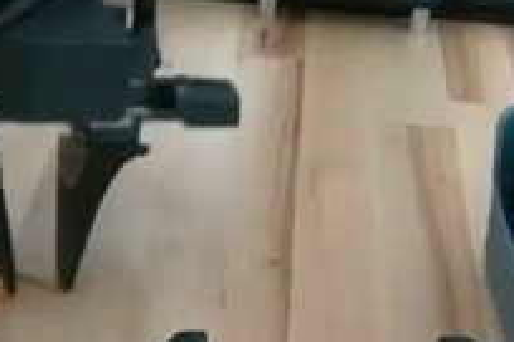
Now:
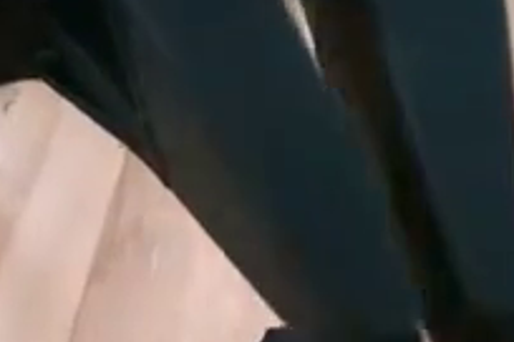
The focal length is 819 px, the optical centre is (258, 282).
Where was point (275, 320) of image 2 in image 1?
[161, 282]
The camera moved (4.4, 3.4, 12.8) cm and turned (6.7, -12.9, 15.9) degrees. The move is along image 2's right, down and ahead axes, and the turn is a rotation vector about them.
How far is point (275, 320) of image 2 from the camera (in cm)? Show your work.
Same point in image 1: (161, 282)
Lens distortion: small
With the camera's turn undone = (161, 282) rotated by (-6.7, 12.9, -15.9) degrees = (361, 379)
Parallax in x = 361 − 275 = 86 px
Pixels from centre = 361 − 258 = 103 px
Depth = (focal length × move right − pixels from centre × move ahead) ÷ parallax = (819 × 4.4 − 103 × 12.8) ÷ 86 = (3603.6 − 1318.4) ÷ 86 = 2285.2 ÷ 86 = 26.6 cm
